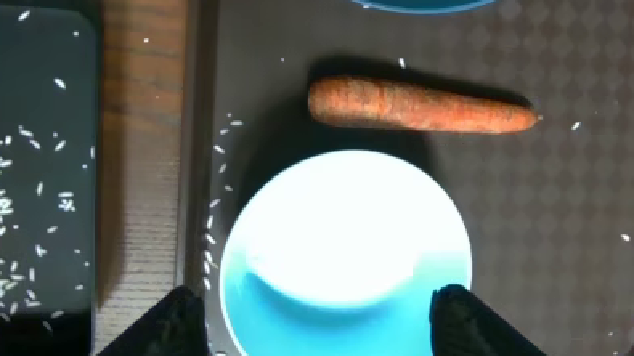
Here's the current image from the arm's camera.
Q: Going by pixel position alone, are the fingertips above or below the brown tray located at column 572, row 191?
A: The fingertips appear below the brown tray located at column 572, row 191 in the photo.
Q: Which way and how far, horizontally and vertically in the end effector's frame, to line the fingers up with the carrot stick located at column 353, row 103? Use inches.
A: It's 0.8 in to the right and 1.2 in down in the gripper's frame.
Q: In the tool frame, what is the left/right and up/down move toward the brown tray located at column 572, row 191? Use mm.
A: The sideways and vertical offset from the gripper's axis to the brown tray located at column 572, row 191 is 154 mm to the right and 97 mm down.
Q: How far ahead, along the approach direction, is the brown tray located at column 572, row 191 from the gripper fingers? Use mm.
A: 191 mm from the fingertips.
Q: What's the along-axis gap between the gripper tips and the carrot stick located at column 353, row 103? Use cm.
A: It's 16.5 cm.
